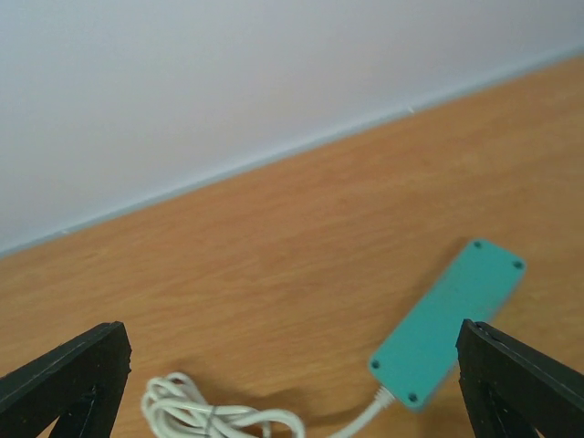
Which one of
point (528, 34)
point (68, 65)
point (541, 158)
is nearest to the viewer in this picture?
point (541, 158)

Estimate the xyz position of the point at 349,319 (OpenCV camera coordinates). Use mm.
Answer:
(60, 103, 355)

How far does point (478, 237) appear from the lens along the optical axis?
36.5 centimetres

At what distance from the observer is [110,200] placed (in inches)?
23.76

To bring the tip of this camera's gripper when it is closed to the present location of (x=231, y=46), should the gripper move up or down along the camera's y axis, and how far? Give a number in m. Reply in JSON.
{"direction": "up", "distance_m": 0.243}

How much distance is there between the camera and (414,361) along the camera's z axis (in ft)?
0.93

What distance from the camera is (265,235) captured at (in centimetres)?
46.2

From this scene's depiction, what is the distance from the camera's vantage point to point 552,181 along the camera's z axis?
0.38 metres

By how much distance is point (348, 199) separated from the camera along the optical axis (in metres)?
0.46

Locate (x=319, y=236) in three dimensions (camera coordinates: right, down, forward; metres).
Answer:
(0.037, 0.025, 0.432)

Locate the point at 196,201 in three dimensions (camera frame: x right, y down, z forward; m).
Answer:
(-0.143, -0.023, 0.553)

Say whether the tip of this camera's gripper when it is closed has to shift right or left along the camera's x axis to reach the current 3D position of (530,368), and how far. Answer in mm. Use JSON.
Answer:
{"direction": "right", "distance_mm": 44}

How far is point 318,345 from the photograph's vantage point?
0.35 m

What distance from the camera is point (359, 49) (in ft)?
1.53

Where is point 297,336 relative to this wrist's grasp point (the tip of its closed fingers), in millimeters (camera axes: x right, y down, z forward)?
(7, 87, 267)

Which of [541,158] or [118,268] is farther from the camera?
[118,268]

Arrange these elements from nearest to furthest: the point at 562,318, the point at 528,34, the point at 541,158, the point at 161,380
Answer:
the point at 562,318
the point at 161,380
the point at 541,158
the point at 528,34

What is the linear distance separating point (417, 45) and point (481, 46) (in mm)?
93

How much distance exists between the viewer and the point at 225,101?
1.628 ft

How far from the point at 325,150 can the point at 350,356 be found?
0.30 meters

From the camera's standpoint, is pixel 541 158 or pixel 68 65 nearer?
pixel 541 158

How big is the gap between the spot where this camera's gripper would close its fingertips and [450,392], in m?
0.26

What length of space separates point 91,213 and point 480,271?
1.961 feet

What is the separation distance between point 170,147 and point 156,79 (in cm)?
10.8

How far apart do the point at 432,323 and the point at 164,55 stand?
421mm

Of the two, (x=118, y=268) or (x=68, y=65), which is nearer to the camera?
(x=68, y=65)

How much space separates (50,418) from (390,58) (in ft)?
1.69
